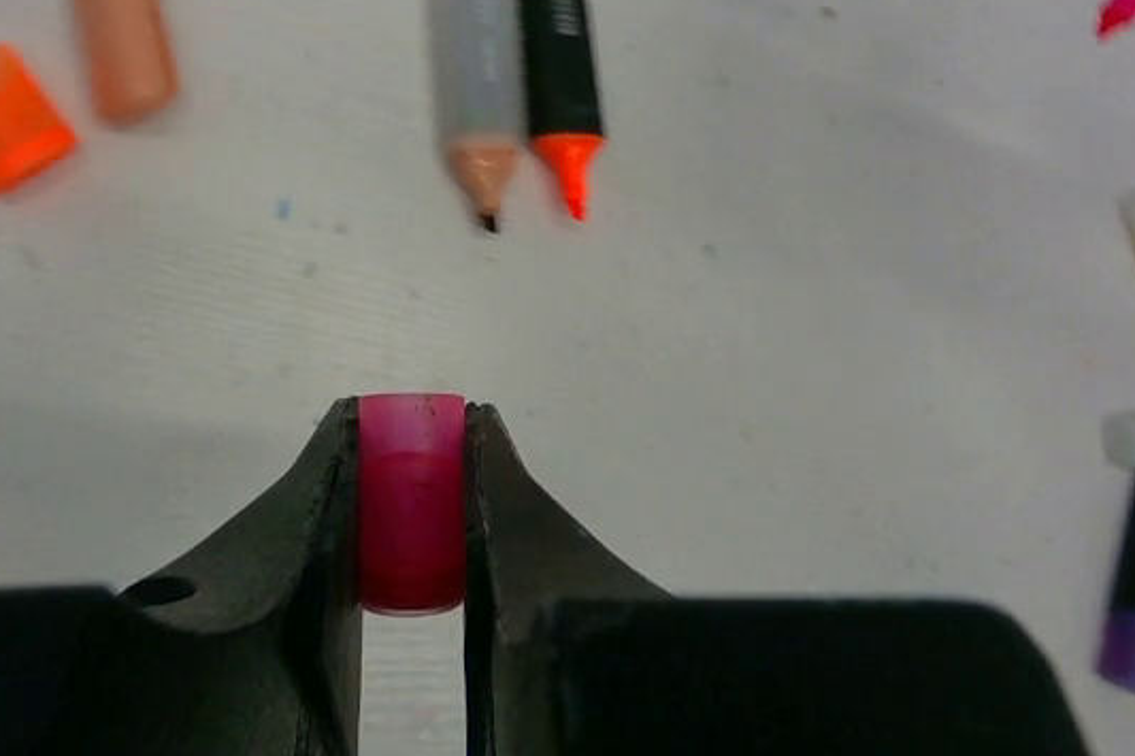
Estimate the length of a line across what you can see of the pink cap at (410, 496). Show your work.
Actual size ≈ 3.1 cm
Opposite edges: (410, 395), (410, 612)
Size in pixels = 612 - 395 = 217 px
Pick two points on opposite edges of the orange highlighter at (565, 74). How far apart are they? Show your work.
Actual size ≈ 2.3 cm
Opposite edges: (527, 77), (595, 72)
Size in pixels = √((595 - 527)² + (77 - 72)²) = 68 px
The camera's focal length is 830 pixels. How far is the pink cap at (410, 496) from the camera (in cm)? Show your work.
Depth = focal length · actual size / size in pixels = 830 · 3.1 / 217 = 11.9 cm
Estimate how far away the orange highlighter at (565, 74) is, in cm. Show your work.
Depth = focal length · actual size / size in pixels = 830 · 2.3 / 68 = 28.1 cm
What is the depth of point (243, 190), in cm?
24.2
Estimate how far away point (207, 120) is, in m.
0.239
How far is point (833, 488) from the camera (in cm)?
32.5
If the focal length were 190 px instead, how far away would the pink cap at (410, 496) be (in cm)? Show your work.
Depth = focal length · actual size / size in pixels = 190 · 3.1 / 217 = 2.7 cm
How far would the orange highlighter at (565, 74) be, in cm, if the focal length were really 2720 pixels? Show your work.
Depth = focal length · actual size / size in pixels = 2720 · 2.3 / 68 = 92.0 cm
